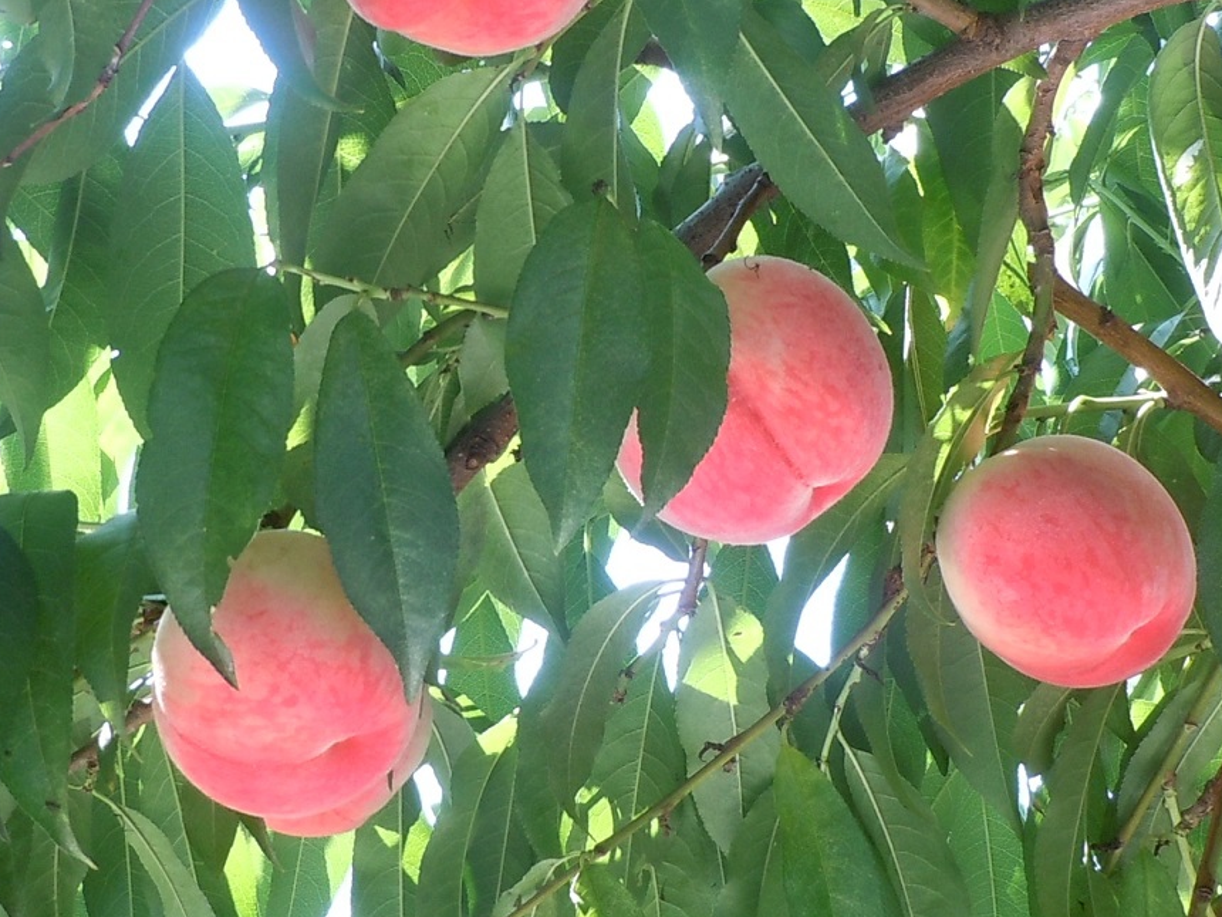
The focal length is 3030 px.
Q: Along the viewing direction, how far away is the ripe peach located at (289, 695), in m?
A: 0.775m.
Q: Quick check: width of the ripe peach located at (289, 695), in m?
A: 0.077m.
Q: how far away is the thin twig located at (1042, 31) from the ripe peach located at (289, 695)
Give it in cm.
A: 25.1cm.
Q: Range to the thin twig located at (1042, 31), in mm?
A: 719mm.
